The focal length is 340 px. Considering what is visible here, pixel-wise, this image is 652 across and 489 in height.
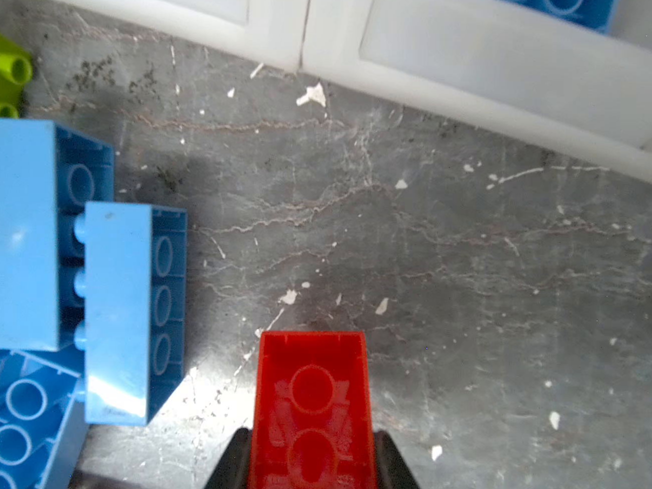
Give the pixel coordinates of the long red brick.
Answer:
[313, 369]

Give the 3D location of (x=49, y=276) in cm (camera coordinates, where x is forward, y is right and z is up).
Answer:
(9.6, -8.2, -0.9)

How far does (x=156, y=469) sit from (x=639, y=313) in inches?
8.10

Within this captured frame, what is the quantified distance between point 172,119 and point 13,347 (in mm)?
86

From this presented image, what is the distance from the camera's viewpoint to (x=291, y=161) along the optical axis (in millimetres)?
129

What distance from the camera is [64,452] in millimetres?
112

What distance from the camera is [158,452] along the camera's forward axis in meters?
0.132

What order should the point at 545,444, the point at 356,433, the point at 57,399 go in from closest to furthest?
the point at 356,433 → the point at 57,399 → the point at 545,444

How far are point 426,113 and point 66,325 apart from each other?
145 millimetres

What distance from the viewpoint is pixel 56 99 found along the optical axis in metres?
0.123

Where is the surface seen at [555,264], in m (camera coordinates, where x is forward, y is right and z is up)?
(0.138, 0.091, -0.008)

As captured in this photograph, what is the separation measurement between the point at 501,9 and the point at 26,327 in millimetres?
153

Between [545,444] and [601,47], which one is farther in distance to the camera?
[545,444]

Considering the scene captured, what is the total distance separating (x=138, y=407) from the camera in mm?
100

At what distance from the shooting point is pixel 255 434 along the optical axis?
0.270 ft

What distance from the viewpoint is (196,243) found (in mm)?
129

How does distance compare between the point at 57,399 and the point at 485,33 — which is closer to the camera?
the point at 485,33

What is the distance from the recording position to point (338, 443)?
82 mm
